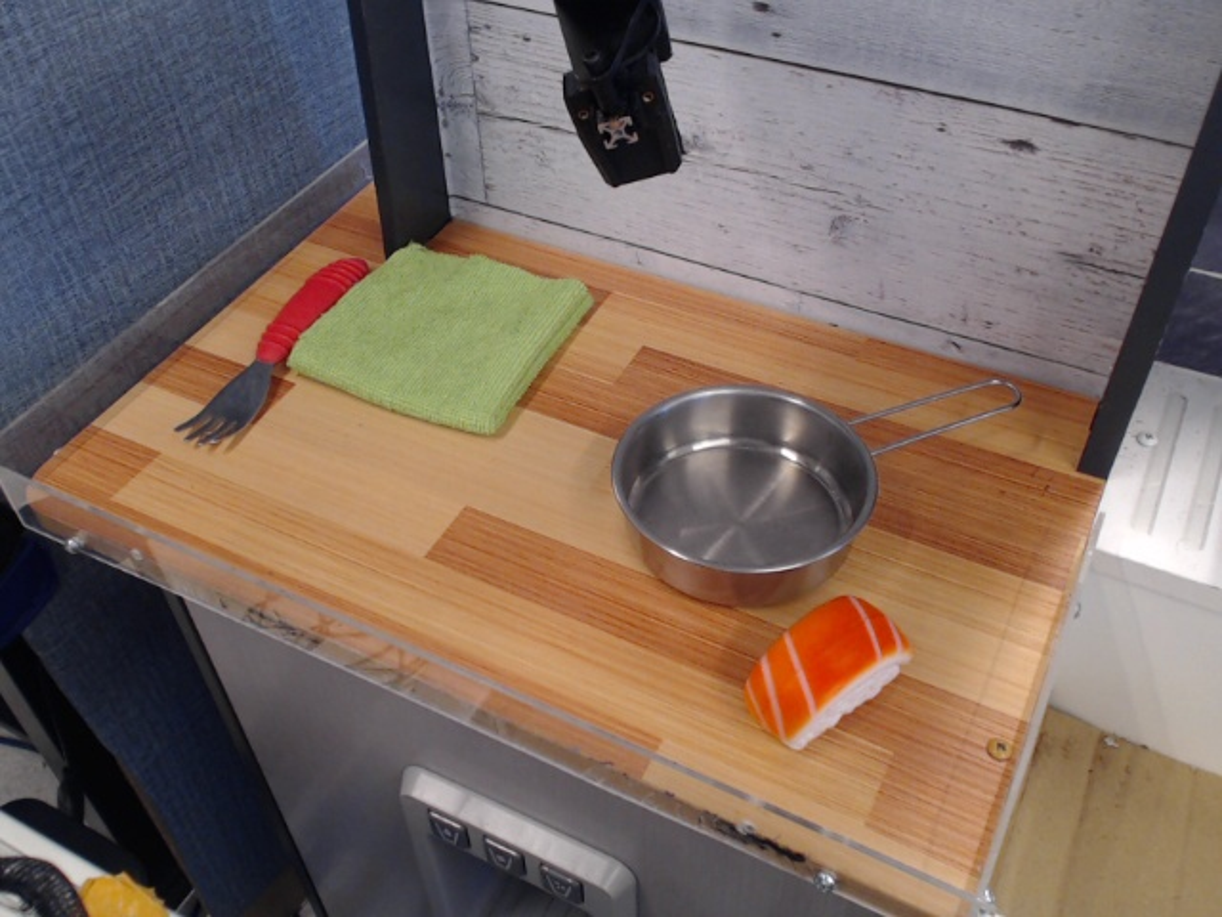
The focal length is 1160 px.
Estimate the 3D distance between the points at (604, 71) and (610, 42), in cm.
1.1
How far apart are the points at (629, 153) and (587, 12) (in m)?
0.051
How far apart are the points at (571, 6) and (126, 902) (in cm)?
27.3
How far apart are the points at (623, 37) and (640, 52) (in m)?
0.089
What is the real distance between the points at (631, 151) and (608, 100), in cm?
4.0
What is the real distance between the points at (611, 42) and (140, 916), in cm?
26.0
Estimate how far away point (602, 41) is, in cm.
34.1
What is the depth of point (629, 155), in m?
0.387
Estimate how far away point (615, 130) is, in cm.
35.5
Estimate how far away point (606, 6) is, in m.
0.348
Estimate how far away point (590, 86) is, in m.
0.351
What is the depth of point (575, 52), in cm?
34.2
